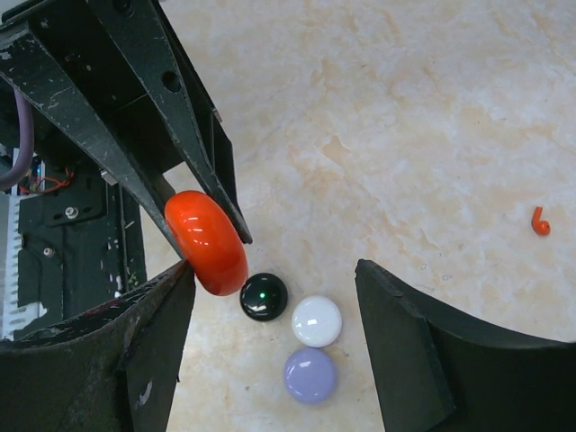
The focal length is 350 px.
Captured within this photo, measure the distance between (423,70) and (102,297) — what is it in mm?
477

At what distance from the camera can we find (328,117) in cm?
44.2

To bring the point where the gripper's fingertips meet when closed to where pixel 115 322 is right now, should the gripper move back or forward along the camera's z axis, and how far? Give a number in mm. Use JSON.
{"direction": "back", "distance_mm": 68}

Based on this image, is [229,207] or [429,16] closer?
[229,207]

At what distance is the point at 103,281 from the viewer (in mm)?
385

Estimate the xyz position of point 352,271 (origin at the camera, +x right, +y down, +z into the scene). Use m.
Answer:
(0.068, 0.055, 0.373)

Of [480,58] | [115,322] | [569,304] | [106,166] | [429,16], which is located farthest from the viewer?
[429,16]

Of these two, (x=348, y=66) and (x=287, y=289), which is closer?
(x=287, y=289)

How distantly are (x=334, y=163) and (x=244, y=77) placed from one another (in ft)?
0.580

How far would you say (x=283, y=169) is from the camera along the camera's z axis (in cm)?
42.1

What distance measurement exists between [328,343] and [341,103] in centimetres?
28.9

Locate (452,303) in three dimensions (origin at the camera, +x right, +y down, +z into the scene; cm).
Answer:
(16.7, 8.6, 35.5)

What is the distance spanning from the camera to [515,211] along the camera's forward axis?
1.261 feet

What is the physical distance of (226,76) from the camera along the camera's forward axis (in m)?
0.476

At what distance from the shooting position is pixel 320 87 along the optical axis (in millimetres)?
459

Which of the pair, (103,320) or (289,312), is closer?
(103,320)

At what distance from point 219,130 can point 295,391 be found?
24.1 cm

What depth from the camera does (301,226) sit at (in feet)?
1.293

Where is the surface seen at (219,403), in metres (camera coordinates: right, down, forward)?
(-0.066, 0.178, 0.337)

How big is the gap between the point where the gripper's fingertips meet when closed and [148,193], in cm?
6.9

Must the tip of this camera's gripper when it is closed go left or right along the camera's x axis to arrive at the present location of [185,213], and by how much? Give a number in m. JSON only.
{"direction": "left", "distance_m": 0.038}

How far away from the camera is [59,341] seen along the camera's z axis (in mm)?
67

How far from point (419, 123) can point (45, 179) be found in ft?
1.510

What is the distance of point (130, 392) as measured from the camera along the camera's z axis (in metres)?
0.082

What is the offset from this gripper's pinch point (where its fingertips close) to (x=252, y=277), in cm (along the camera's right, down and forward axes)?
(-3.3, 4.0, 21.2)

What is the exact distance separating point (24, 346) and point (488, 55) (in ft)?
1.839

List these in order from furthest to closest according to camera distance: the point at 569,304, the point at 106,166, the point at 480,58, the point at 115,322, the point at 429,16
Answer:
the point at 429,16 > the point at 480,58 > the point at 569,304 > the point at 106,166 > the point at 115,322
